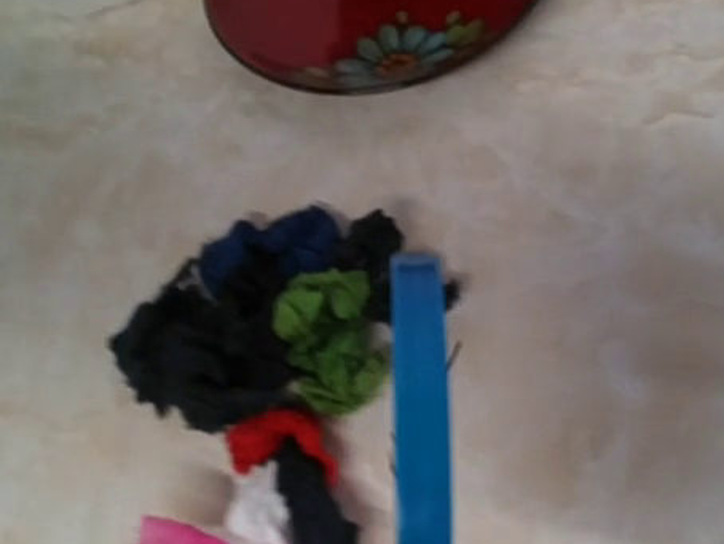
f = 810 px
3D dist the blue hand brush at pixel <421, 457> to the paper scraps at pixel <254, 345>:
14 cm
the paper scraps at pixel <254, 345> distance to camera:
27 cm
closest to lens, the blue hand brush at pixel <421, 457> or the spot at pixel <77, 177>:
the blue hand brush at pixel <421, 457>
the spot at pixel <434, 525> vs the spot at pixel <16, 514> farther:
the spot at pixel <16, 514>
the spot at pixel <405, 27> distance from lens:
33 cm
